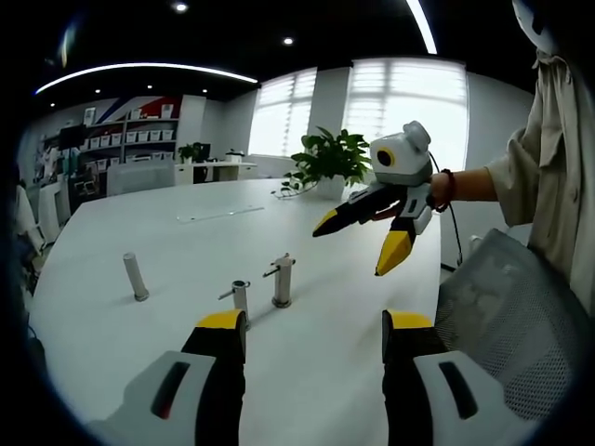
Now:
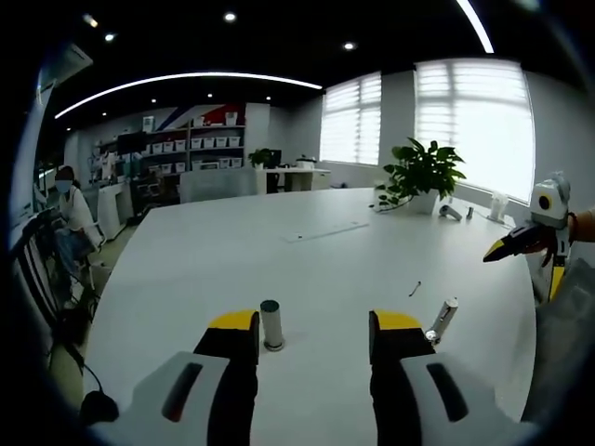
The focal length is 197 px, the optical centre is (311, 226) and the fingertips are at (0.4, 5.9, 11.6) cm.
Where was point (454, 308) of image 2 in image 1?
[286, 267]
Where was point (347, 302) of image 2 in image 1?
[217, 270]
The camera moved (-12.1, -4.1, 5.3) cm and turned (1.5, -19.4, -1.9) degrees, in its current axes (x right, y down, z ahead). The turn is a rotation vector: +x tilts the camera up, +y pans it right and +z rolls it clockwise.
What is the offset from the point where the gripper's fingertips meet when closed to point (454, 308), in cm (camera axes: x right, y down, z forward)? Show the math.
Same point in image 1: (286, 267)
Lens distortion: too large to triangulate
Depth by eye ~ 16.8 cm
Right of the camera ~ 16.5 cm
Down from the camera ~ 9.5 cm
Offset = (right, down, depth) - fingertips = (16.5, 9.5, 16.8) - (0.4, 5.9, 11.6) = (16.1, 3.6, 5.2) cm
If I closed now, would that point be between the fingertips? no
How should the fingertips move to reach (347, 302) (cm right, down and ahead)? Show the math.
Same point in image 1: (217, 270)
Lens distortion: too large to triangulate
Depth by eye ~ 28.0 cm
Right of the camera ~ 5.5 cm
Down from the camera ~ 11.5 cm
Offset = (right, down, depth) - fingertips = (5.5, 11.5, 28.0) - (0.4, 5.9, 11.6) = (5.1, 5.6, 16.4) cm
If I closed now, would that point be between the fingertips? no
